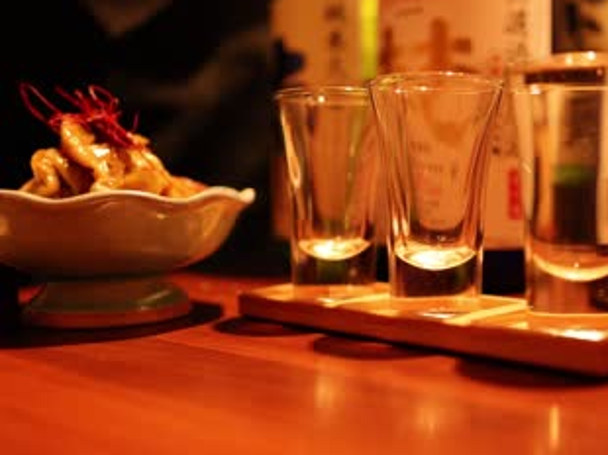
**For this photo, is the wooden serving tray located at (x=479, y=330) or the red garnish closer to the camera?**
wooden serving tray

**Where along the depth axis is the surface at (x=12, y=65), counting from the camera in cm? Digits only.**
70.0

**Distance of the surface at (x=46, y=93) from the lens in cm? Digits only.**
70.8

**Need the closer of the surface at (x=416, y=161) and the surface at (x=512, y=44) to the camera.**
surface at (x=416, y=161)

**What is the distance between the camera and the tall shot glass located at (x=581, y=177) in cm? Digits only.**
45.4

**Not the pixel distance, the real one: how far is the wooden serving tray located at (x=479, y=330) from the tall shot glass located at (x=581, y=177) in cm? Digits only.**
6.7

